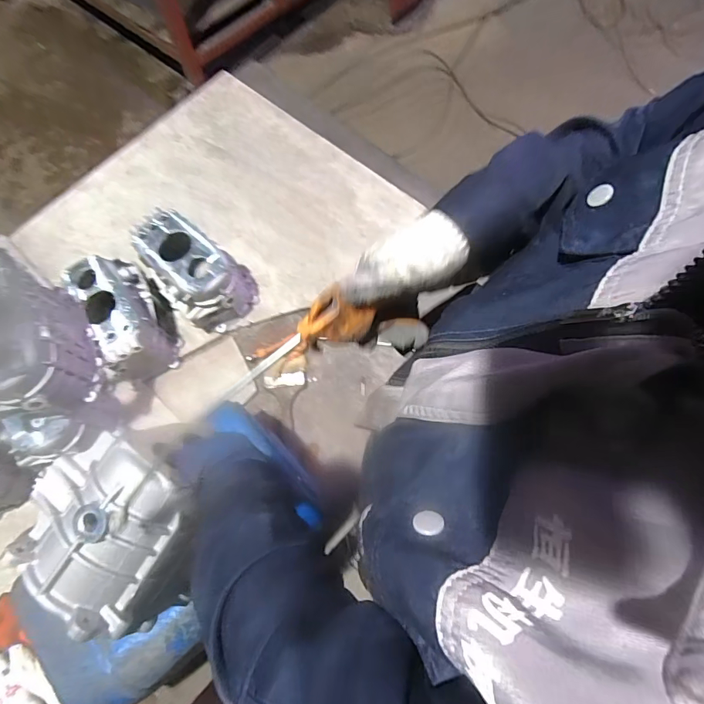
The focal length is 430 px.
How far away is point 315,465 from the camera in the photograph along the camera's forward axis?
910 mm

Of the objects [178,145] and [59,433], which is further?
[178,145]

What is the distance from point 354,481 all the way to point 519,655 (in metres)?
0.808

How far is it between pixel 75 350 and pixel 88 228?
1.843 feet

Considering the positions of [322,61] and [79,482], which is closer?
[79,482]

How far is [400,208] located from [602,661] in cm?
109.7

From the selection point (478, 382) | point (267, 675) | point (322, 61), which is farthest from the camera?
point (322, 61)

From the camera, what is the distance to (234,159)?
49.29 inches

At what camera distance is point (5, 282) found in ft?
2.510

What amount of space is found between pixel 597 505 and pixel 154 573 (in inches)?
17.65

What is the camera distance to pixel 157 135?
1.309 m

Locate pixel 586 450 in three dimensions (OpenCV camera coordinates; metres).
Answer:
(0.087, 0.037, 0.162)

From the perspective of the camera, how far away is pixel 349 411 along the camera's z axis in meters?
0.966

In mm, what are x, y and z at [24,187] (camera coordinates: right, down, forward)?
(-1449, -729, 1920)

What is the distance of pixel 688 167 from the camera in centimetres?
21.0

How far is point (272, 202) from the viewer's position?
114.8cm

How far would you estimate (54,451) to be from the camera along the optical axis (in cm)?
83.6

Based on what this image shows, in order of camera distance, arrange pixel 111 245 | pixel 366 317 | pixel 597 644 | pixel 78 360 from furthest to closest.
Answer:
pixel 111 245, pixel 78 360, pixel 366 317, pixel 597 644

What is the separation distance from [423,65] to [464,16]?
310 millimetres

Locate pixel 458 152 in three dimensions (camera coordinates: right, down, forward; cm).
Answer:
(43.2, -80.6, 175.5)

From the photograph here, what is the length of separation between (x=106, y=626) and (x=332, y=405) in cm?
60.1

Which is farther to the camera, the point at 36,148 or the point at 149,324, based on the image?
the point at 36,148

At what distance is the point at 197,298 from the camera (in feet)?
3.051
